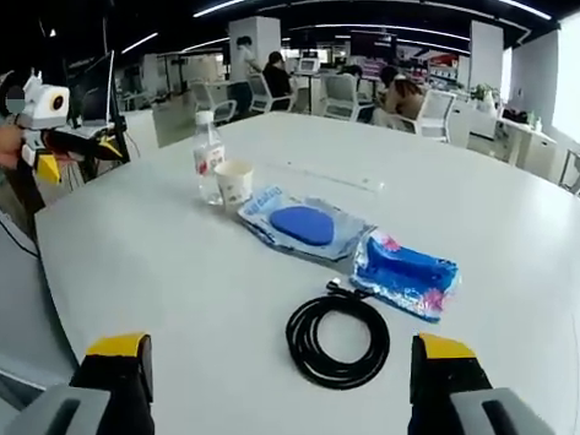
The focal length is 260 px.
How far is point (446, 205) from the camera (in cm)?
46.4
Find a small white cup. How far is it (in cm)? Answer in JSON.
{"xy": [233, 174], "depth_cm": 44.6}
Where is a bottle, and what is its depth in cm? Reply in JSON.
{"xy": [209, 147], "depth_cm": 43.3}
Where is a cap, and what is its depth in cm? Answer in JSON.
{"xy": [204, 117], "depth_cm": 41.3}
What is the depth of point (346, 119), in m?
2.586
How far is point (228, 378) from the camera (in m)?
0.218
